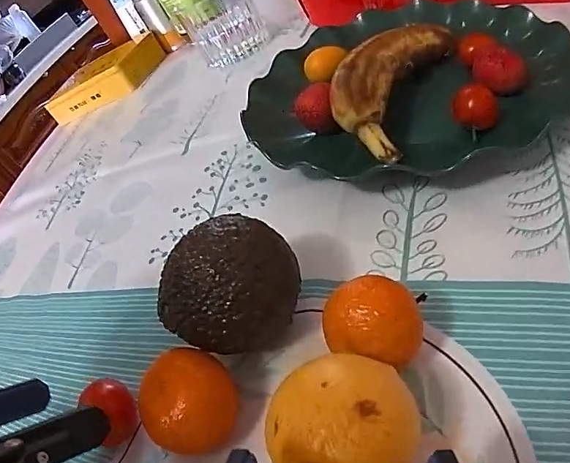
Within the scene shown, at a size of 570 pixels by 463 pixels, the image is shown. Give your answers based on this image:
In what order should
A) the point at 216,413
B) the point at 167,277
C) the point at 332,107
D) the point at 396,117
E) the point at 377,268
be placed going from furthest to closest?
the point at 396,117
the point at 332,107
the point at 377,268
the point at 167,277
the point at 216,413

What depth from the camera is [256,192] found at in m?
0.29

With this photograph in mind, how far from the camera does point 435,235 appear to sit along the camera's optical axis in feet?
0.69

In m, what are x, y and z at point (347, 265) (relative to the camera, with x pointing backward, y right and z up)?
(-0.220, 0.031, -0.017)

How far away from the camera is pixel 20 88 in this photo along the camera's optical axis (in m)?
1.30

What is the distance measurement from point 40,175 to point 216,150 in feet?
1.08

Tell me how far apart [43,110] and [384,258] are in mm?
1568

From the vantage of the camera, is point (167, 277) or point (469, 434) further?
point (167, 277)

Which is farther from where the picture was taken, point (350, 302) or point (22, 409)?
point (22, 409)

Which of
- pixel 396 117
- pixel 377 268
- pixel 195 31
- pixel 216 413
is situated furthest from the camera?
pixel 195 31

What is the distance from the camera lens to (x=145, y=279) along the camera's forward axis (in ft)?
0.93

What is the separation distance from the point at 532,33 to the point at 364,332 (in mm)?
275

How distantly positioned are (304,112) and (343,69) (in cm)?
3.9

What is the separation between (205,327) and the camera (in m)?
0.18

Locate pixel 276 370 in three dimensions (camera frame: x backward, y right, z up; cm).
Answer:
(-19.6, -0.4, -6.3)

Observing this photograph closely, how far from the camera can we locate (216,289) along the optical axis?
0.18 metres

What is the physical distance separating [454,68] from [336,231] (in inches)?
6.39

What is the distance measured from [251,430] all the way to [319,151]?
0.17 meters

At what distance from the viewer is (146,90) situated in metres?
0.54

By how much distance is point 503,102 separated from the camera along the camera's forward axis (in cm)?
25.1

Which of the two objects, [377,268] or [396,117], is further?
[396,117]

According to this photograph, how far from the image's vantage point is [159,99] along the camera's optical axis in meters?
0.49

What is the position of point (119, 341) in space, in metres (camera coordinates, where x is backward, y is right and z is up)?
(-0.255, -0.103, -0.062)
